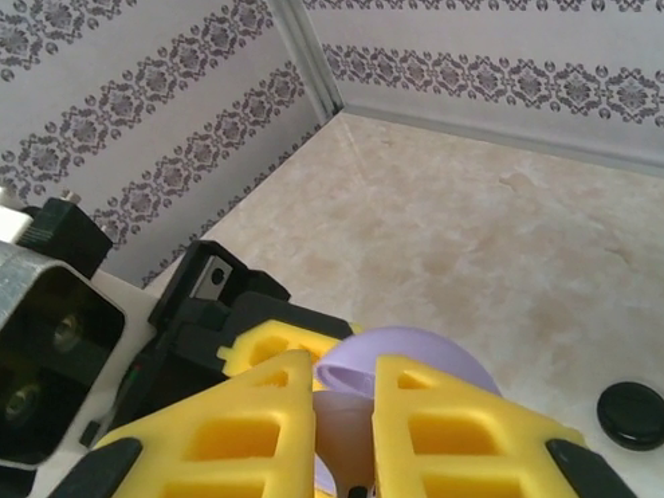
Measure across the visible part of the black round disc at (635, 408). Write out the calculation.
True size: about 4.8 cm
Endpoints: (635, 381), (635, 450)
Size in pixels = 450 - 381 = 69 px
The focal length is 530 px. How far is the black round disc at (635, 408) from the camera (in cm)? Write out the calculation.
Depth = focal length * true size / size in pixels = 530 * 4.8 / 69 = 36.9 cm
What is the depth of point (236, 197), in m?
0.888
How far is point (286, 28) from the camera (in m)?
0.864
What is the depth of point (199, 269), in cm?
18.9
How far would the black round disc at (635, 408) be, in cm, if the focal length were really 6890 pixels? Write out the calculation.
Depth = focal length * true size / size in pixels = 6890 * 4.8 / 69 = 479.3 cm
